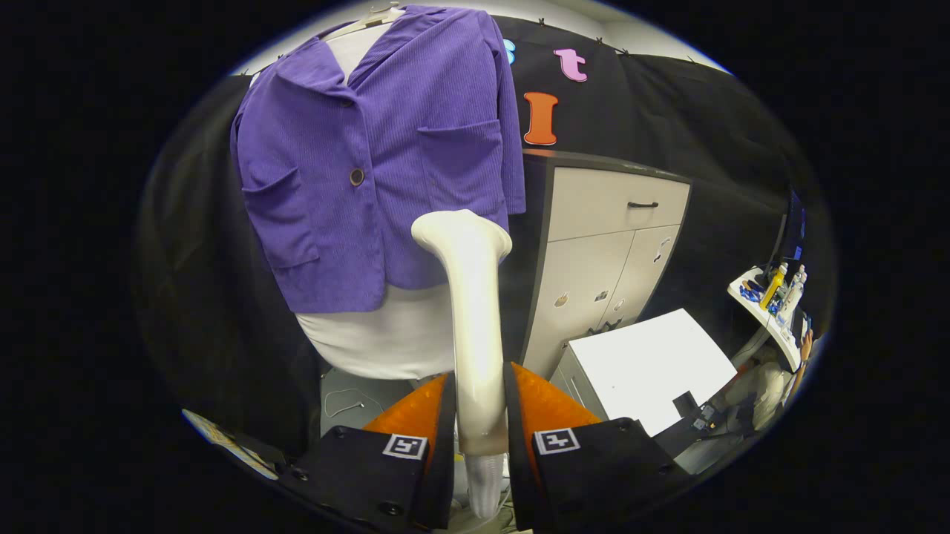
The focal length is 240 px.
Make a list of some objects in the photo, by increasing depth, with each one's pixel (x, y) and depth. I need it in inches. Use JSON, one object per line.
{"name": "white dress form", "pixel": [410, 337], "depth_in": 15.6}
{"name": "beige cabinet", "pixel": [609, 233], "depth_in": 18.1}
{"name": "white box", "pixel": [636, 371], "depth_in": 19.9}
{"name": "orange letter", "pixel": [540, 132], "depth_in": 34.6}

